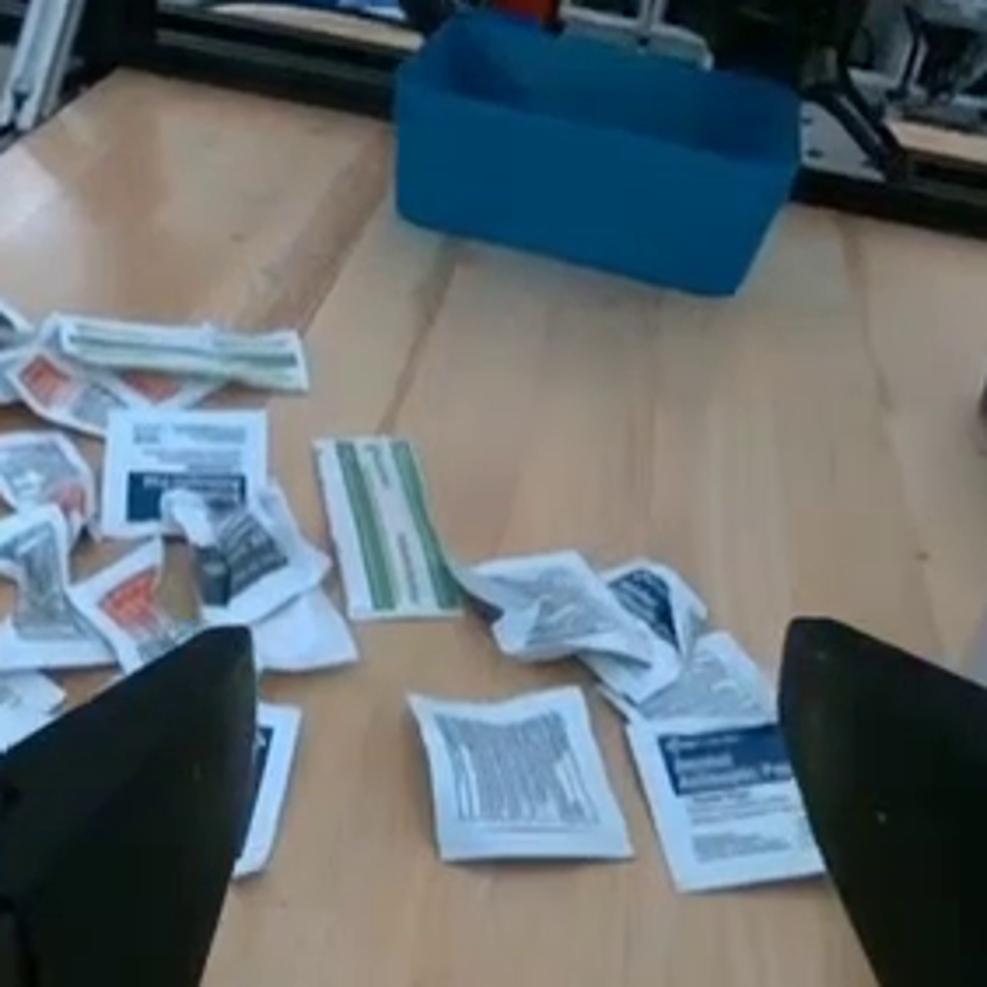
- How wide is the blue plastic bin at [596, 155], so I know how far to open the claw? A rough figure will do. Answer in a sentence.
- The estimated width of the blue plastic bin at [596, 155] is 17 cm.
- Is the green-striped strip at [348, 453] or is the blue plastic bin at [596, 155] the farther one from the camera? Answer in a sentence.
- Between the blue plastic bin at [596, 155] and the green-striped strip at [348, 453], the one that lies farther from the camera is the blue plastic bin.
